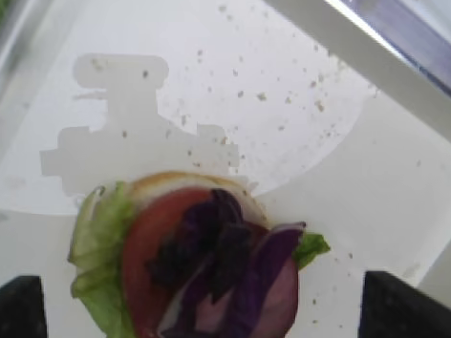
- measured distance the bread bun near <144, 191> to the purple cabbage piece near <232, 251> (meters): 0.049
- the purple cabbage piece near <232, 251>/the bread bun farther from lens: bread bun
